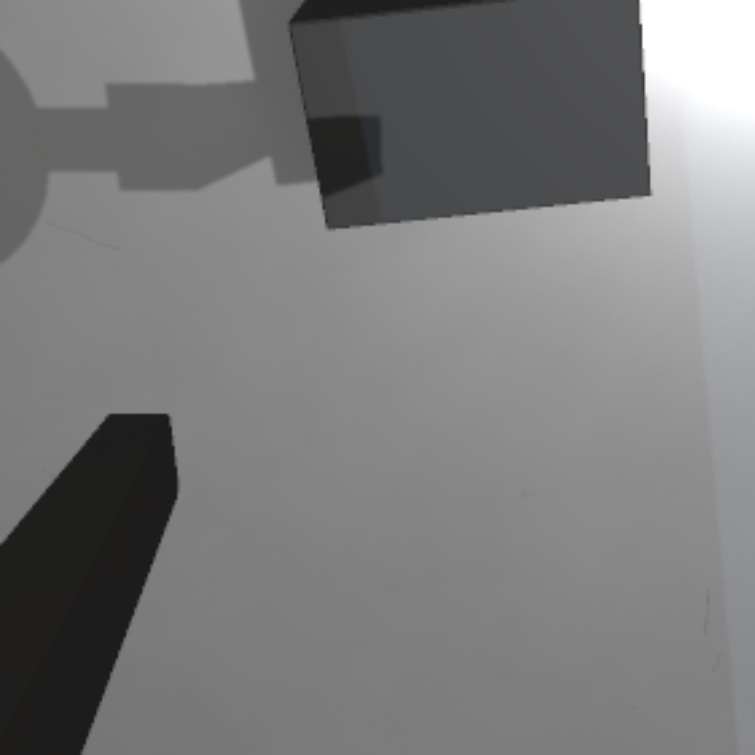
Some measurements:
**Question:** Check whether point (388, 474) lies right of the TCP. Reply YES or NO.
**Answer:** NO

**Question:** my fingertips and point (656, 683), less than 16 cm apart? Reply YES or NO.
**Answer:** NO

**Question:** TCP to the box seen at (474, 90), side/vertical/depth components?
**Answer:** 0.0 cm left, 0.1 cm up, 16.7 cm forward

